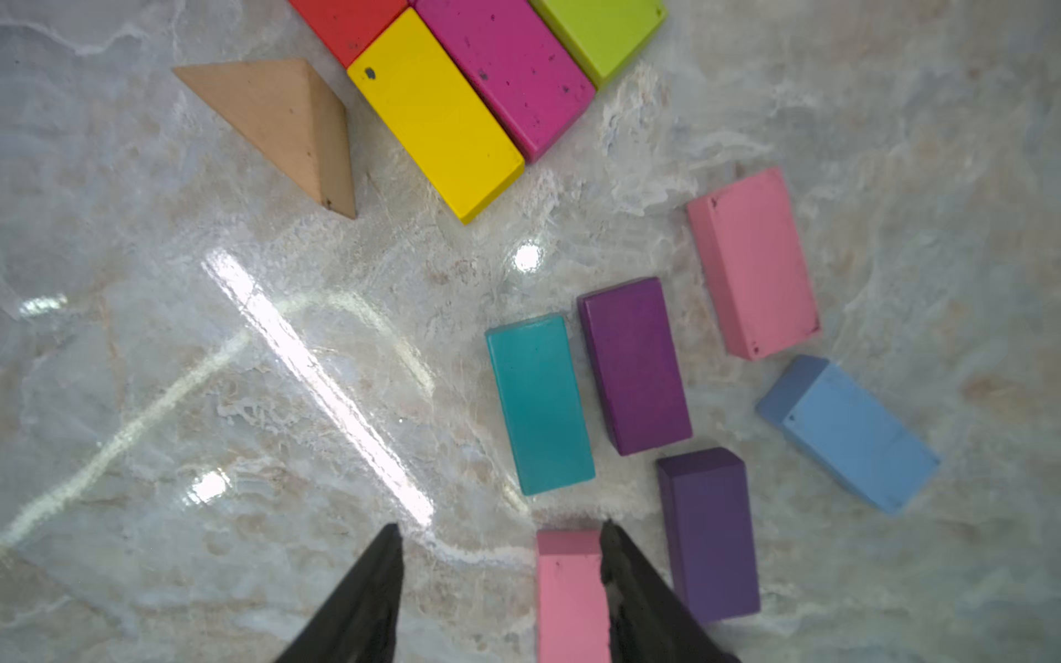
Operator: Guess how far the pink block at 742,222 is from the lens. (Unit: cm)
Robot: Around 13.8 cm.
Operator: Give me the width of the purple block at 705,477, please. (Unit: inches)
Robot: Around 1.3 in.
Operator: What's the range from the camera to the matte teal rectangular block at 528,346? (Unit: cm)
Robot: Around 13.9 cm.
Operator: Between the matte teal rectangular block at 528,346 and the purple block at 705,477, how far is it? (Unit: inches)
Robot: Around 3.4 in.
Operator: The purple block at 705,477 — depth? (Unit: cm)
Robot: Around 14.6 cm.
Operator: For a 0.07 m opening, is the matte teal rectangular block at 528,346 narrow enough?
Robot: Yes.
